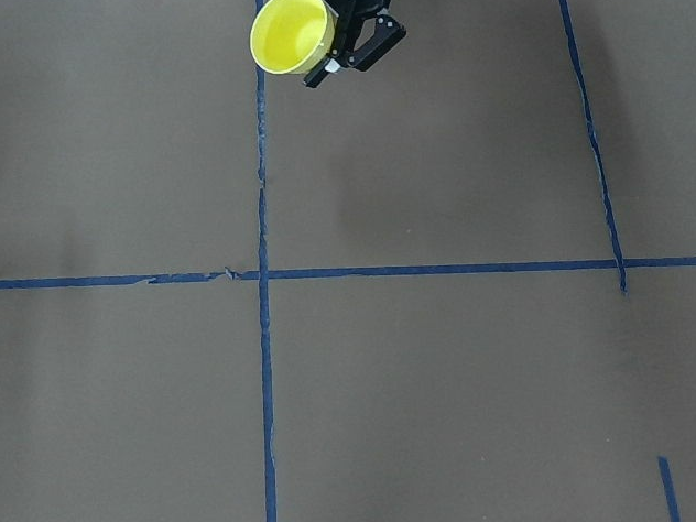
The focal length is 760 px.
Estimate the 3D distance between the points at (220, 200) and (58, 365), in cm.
24.4
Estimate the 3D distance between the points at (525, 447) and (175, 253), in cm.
42.1
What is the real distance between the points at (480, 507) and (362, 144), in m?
0.412
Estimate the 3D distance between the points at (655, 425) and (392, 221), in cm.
34.5
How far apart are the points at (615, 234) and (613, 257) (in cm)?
3.1
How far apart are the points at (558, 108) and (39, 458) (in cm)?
70.5
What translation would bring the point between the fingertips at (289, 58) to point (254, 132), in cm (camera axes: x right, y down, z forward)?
-4.6, 6.2, 16.0
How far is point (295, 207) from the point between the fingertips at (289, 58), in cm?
19.3
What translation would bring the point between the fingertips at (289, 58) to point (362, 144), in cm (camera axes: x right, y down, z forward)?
8.2, 7.6, 15.9
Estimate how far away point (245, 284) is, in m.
0.832
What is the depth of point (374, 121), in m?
0.919
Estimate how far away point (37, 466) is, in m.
0.748
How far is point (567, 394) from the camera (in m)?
0.799
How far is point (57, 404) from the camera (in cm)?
77.3
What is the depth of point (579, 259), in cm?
85.7
